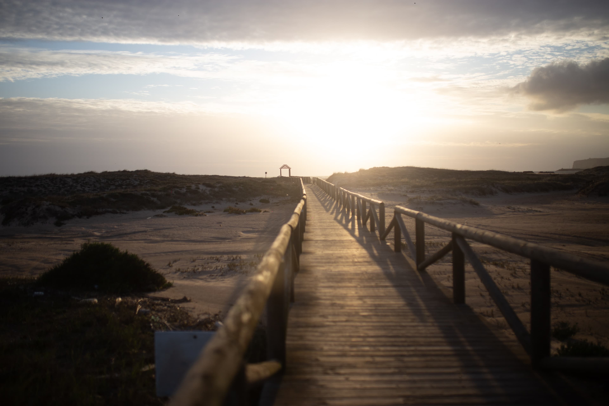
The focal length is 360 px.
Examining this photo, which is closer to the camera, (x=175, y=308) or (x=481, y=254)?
(x=175, y=308)

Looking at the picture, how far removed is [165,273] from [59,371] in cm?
545

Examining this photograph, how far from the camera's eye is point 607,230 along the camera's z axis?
14992 millimetres

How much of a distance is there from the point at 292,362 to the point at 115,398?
1.83 m

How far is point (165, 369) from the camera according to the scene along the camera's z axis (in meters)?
2.64

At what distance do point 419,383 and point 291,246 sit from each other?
2344 millimetres

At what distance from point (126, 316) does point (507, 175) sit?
6455 cm

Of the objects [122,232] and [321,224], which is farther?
[122,232]

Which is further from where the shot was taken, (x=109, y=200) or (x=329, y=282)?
(x=109, y=200)

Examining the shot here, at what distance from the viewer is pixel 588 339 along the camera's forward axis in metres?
4.32

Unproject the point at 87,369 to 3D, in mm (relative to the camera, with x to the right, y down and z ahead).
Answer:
(-2323, 1785, 3887)

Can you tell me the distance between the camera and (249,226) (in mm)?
18156

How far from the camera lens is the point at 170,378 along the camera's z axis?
261cm

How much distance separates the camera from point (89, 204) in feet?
76.0

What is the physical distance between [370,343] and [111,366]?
2877 millimetres

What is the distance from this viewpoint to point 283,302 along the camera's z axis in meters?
2.88

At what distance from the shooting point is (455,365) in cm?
299

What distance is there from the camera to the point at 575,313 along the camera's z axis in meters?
5.31

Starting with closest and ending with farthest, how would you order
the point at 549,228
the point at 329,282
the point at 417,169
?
the point at 329,282 < the point at 549,228 < the point at 417,169

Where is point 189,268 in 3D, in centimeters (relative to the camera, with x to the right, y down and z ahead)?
(-300, 172, 951)

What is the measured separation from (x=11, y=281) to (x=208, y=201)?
23.3 meters

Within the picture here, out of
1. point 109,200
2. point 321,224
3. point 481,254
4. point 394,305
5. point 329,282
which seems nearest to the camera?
point 394,305

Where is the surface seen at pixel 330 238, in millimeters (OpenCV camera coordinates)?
(710, 945, 9766)
